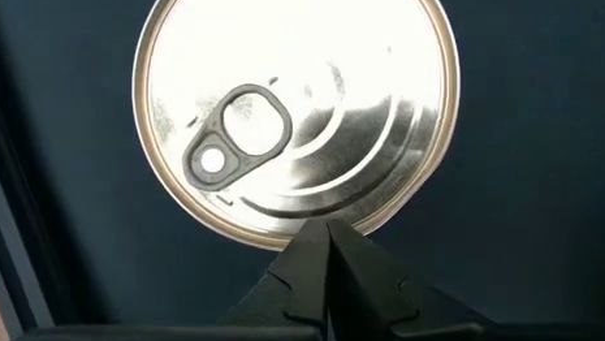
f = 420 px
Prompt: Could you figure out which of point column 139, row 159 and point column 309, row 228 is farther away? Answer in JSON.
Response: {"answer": "point column 139, row 159"}

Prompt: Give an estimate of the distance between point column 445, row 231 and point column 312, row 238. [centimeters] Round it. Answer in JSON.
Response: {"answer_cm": 7}

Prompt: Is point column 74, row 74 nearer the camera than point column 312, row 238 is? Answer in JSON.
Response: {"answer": false}

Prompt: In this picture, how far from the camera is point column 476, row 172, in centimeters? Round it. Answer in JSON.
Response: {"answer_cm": 15}

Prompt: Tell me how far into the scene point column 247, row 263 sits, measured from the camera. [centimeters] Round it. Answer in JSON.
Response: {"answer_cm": 15}

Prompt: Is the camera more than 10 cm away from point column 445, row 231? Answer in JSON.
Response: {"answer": true}

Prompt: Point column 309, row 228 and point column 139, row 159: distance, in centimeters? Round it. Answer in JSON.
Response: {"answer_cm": 9}

